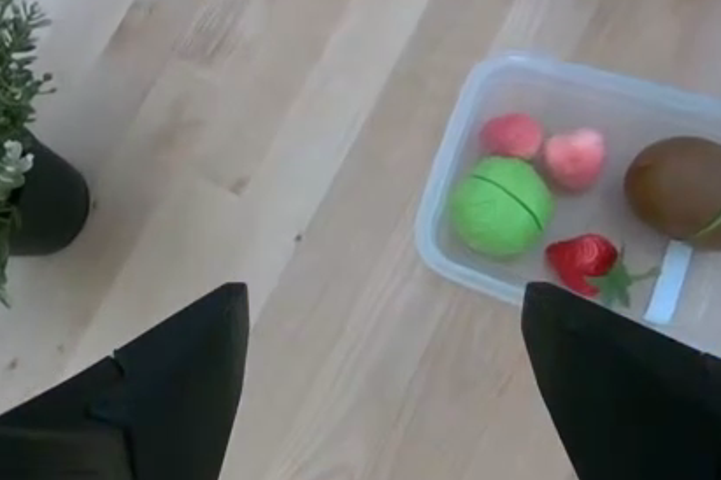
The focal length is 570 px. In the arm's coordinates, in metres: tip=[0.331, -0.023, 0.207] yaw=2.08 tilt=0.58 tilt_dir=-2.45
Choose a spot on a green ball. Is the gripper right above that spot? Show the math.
Green ball: pixel (500, 207)
Spot straight below the gripper: (405, 333)
Gap right in the image ≈ 0.050 m
Gap up in the image ≈ 0.061 m
Image right, in the arm's axes = (cos(yaw), sin(yaw)) = (cos(2.08), sin(2.08)) = (-0.487, 0.873)
Image up, in the arm's axes = (-sin(yaw), cos(yaw)) = (-0.873, -0.487)
Move = gap right * image right + gap up * image up = 0.050 * (-0.487, 0.873) + 0.061 * (-0.873, -0.487) = (-0.078, 0.014) m
New position = tip + move = (0.331, -0.023) + (-0.078, 0.014) = (0.253, -0.009) m
Length of the move = sqrt((-0.078)^2 + 0.014^2) = 0.079 m
Lined up (within 0.02 m)? 0.079 >= 0.02, so no
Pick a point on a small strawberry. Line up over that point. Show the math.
Small strawberry: pixel (583, 260)
Spot straight below the gripper: (405, 333)
Gap right in the image ≈ 0.091 m
Gap up in the image ≈ 0.035 m
Image right, in the arm's axes = (cos(yaw), sin(yaw)) = (cos(2.08), sin(2.08)) = (-0.487, 0.873)
Image up, in the arm's axes = (-sin(yaw), cos(yaw)) = (-0.873, -0.487)
Move = gap right * image right + gap up * image up = 0.091 * (-0.487, 0.873) + 0.035 * (-0.873, -0.487) = (-0.075, 0.062) m
New position = tip + move = (0.331, -0.023) + (-0.075, 0.062) = (0.256, 0.039) m
Length of the move = sqrt((-0.075)^2 + 0.062^2) = 0.097 m
Lined up to begin with (within 0.02 m)? 0.097 >= 0.02, so no
